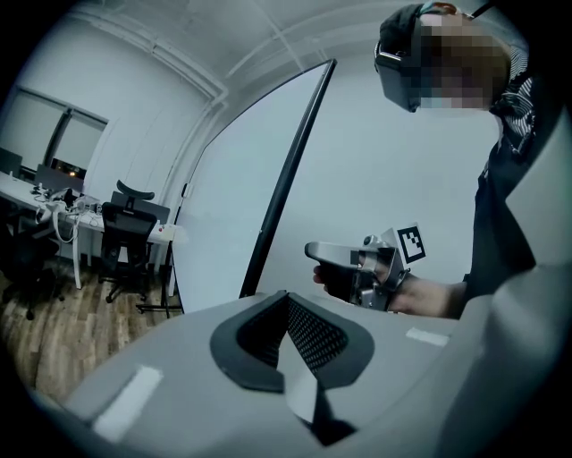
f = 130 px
**Question:** I need to know: is the point at 269,162 over 20 inches from the camera?
**Answer:** No

**Question:** The point at 310,289 from the point at 350,127, distance, in inches?
**Answer:** 41.1

**Question:** What's the depth of the point at 374,250 in this frame, in inches?
**Answer:** 6.9

**Question:** how far apart the point at 389,210 and the point at 269,162
Give it in inches.
**Answer:** 23.6

**Question:** Am I right that the point at 180,214 is closer to the camera than the point at 350,127, or not?
**Answer:** No

**Question:** So how far is the point at 374,250 from the point at 180,214, in inches?
**Answer:** 47.8

**Question:** I'd like the distance from the camera to the point at 399,155. Give it in inches.
**Answer:** 21.4

**Question:** I'd like the distance from the camera to the point at 310,289. Give it in inches.
**Answer:** 26.2

